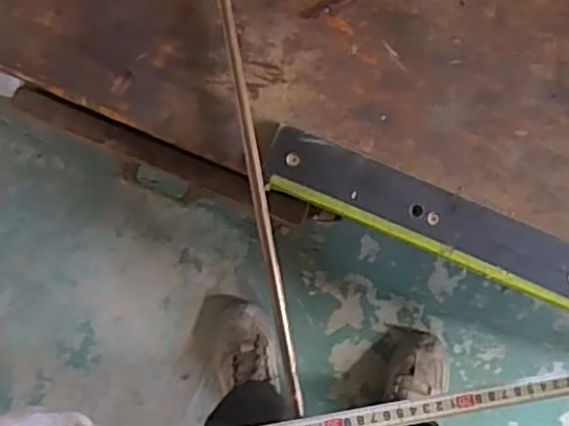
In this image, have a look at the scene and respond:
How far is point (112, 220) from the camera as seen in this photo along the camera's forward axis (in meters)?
1.308

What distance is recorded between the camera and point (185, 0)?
0.551 metres

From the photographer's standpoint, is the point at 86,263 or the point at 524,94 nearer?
the point at 524,94

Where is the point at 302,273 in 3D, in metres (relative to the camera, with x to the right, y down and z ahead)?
(0.036, 0.115, 1.295)

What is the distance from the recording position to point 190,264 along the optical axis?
1.313 meters

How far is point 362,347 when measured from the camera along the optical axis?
4.287ft

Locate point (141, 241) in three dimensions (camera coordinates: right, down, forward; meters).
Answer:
(-0.274, 0.054, 1.309)

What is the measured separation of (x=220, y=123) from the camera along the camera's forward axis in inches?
21.50

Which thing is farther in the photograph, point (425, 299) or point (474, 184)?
point (425, 299)

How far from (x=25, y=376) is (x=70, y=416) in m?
0.900

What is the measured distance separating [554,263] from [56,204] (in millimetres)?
1041

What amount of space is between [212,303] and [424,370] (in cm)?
41.8

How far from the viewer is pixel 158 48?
55.0cm

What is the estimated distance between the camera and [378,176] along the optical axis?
535 mm

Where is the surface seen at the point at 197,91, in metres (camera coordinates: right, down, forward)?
(-0.070, -0.099, 0.549)

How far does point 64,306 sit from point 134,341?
0.493ft

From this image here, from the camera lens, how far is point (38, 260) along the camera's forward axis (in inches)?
52.30

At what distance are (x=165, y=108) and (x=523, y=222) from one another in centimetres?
30.3

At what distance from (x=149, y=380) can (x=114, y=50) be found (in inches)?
34.50

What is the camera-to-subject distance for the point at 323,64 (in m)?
0.549

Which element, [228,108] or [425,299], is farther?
[425,299]
